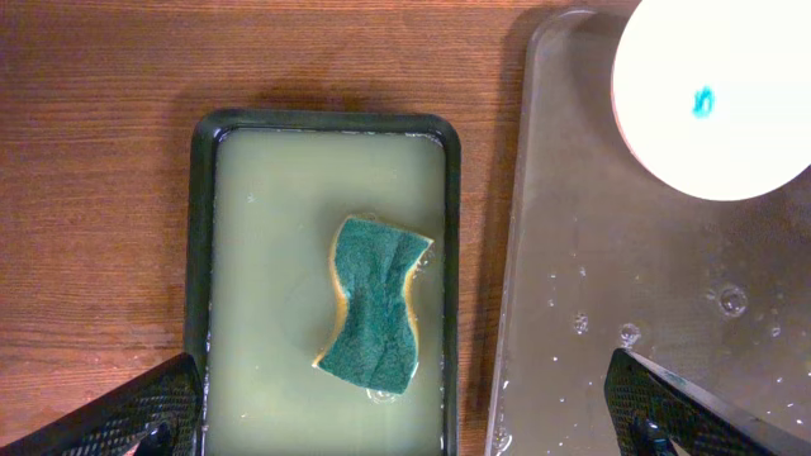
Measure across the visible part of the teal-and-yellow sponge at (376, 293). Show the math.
True size ≈ 11.9 cm
Edge pixels: (361, 386), (388, 223)
Size in the image = √((388 - 361)² + (386 - 223)²) = 165 px
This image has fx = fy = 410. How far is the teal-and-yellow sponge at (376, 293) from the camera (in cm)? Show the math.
Distance from the camera = focal length × true size / size in the image = 410 × 11.9 / 165 = 29.6 cm
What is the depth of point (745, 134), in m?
0.344
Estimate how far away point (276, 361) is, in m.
0.310
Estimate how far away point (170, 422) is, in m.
0.083
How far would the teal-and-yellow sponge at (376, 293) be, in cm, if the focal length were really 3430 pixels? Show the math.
Distance from the camera = focal length × true size / size in the image = 3430 × 11.9 / 165 = 247.4 cm
